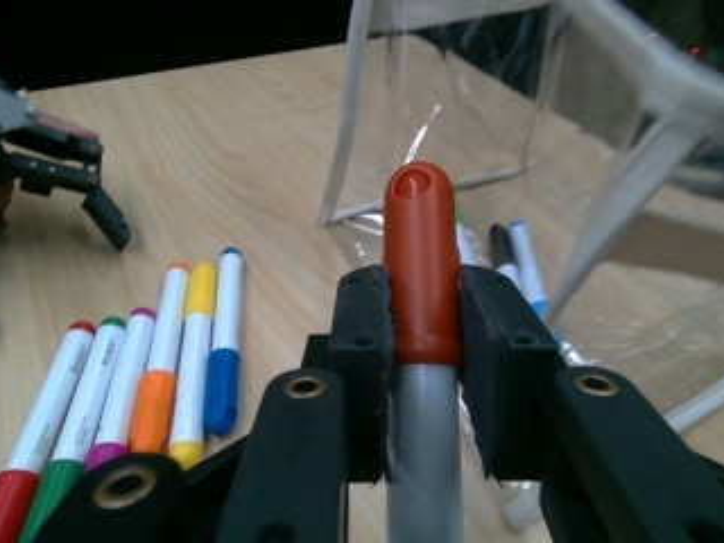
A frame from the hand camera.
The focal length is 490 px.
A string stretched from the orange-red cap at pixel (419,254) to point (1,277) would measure 32.5cm.
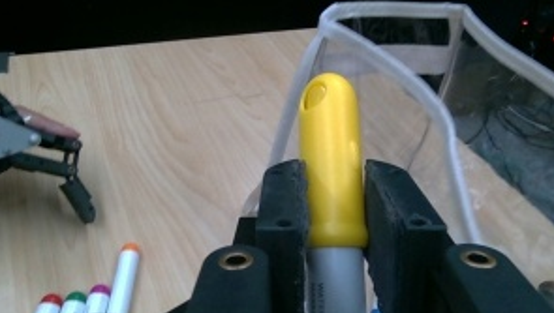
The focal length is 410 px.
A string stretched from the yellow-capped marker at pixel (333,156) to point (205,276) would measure 5.7cm.
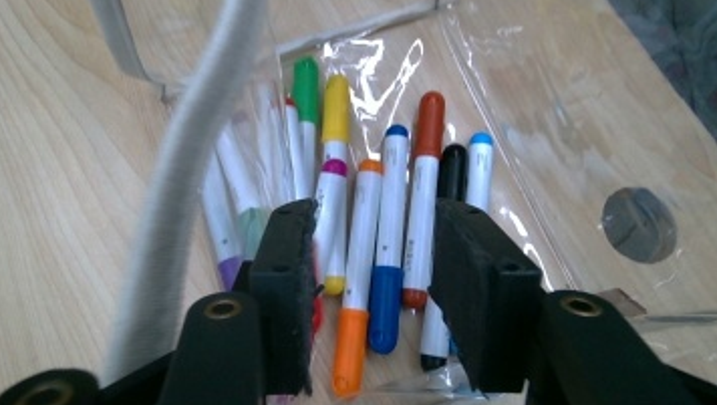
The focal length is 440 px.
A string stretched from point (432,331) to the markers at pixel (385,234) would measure 5.8cm.
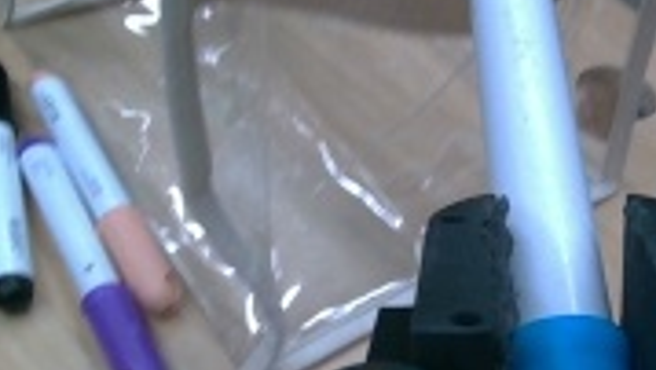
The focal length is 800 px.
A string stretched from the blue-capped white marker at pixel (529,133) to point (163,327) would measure 22.6cm.
